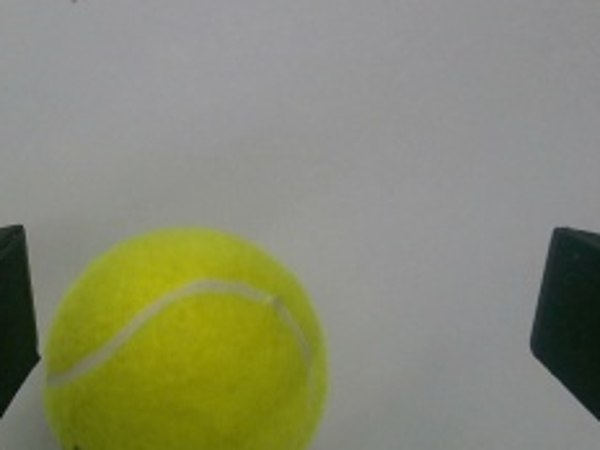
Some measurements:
pixel (197, 34) z distance from camera - 21 cm
the ball located at (187, 373) z-depth - 10 cm
